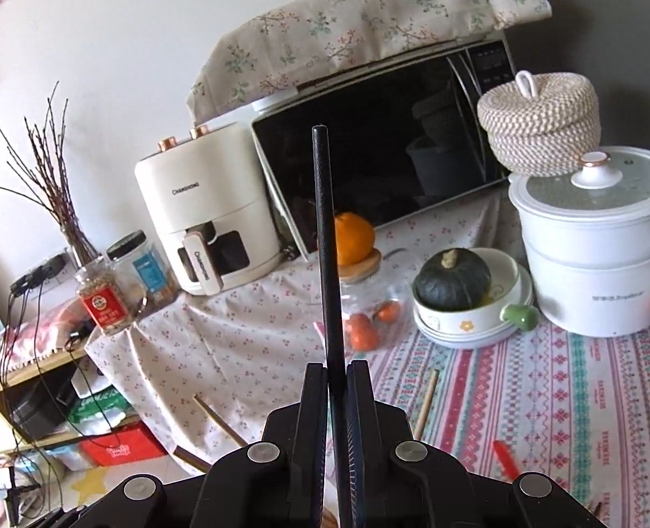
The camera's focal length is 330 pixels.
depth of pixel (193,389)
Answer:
79.5 centimeters
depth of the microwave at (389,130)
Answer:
61.7 centimeters
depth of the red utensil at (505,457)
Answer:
34.6 centimeters
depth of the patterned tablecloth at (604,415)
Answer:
32.4 centimeters
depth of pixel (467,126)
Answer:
62.8 centimeters
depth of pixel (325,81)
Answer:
57.4 centimeters
